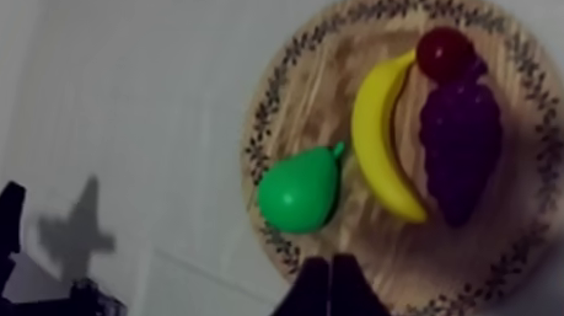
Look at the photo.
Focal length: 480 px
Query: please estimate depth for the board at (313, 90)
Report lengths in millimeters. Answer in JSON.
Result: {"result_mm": 458}
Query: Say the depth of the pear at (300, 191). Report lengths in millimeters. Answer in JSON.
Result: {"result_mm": 393}
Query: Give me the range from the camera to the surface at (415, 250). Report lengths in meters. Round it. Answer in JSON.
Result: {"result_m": 0.39}
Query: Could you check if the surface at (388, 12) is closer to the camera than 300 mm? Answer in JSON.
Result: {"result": false}
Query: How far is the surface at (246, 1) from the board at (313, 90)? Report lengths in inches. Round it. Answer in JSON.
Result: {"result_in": 6}
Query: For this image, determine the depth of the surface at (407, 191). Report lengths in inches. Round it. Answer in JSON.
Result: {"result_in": 15}
